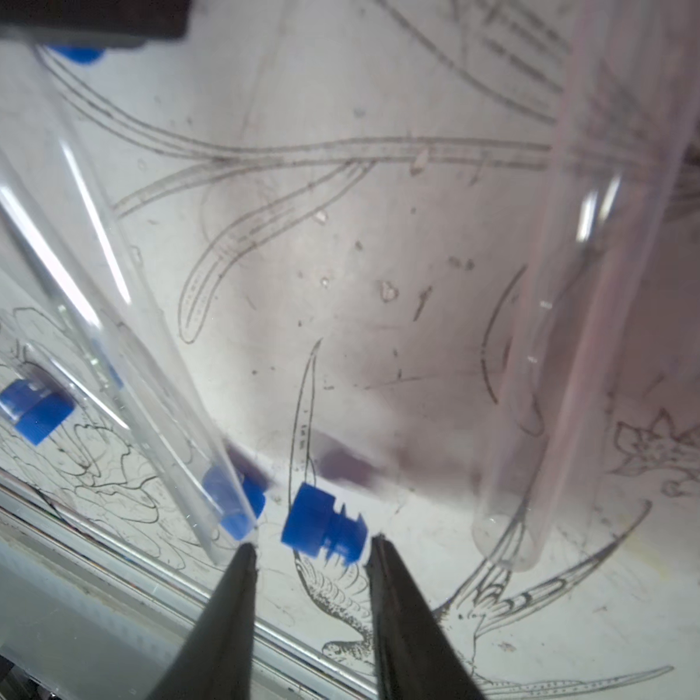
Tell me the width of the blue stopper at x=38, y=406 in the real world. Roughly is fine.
2 cm
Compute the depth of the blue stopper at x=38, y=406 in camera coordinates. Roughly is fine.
14 cm
